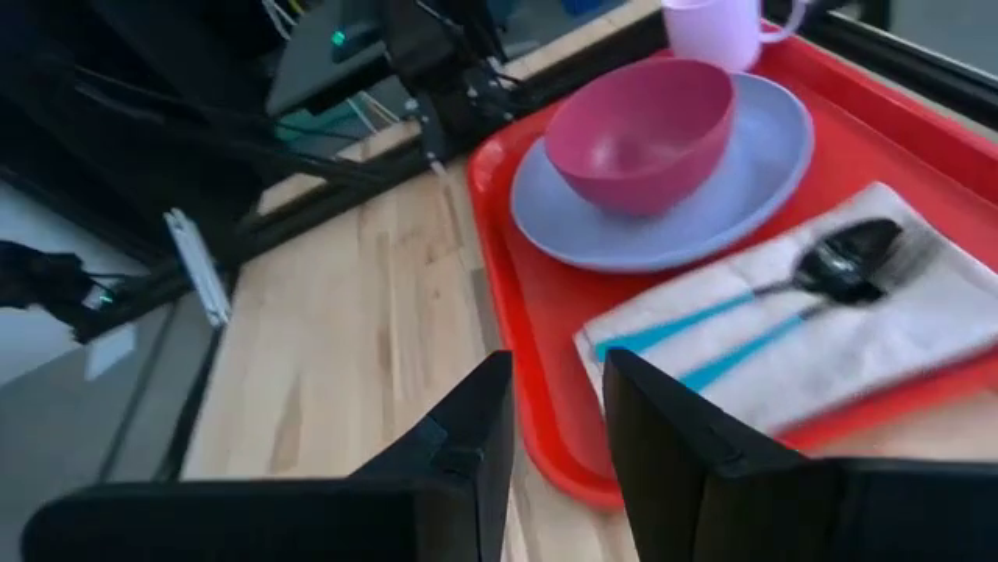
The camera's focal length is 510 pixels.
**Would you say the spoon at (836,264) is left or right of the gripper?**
Right

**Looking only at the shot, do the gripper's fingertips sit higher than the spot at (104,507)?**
Yes

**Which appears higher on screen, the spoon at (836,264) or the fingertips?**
The spoon at (836,264)

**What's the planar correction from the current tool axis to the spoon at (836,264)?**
Right: 19.9 centimetres, down: 4.8 centimetres

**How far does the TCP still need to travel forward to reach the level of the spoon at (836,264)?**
21.3 centimetres

